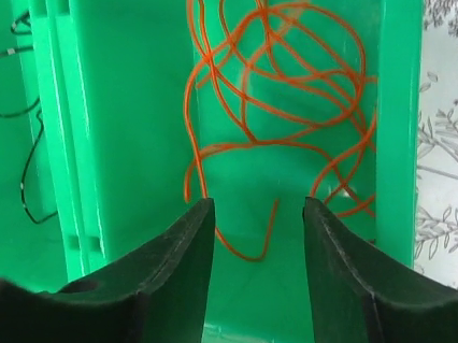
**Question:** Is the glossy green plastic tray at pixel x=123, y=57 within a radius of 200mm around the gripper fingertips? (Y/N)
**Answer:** Y.

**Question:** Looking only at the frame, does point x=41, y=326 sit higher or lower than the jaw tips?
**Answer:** Lower.

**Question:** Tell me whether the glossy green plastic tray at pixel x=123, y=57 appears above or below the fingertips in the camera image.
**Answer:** Above.

